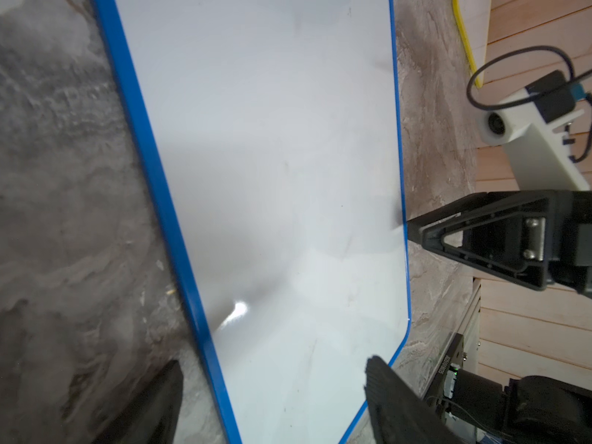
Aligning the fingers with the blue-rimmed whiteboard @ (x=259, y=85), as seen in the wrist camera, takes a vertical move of 9 cm up.
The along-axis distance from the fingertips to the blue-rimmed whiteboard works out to 7 cm.
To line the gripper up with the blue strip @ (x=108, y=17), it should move 5 cm to the left and 11 cm up.
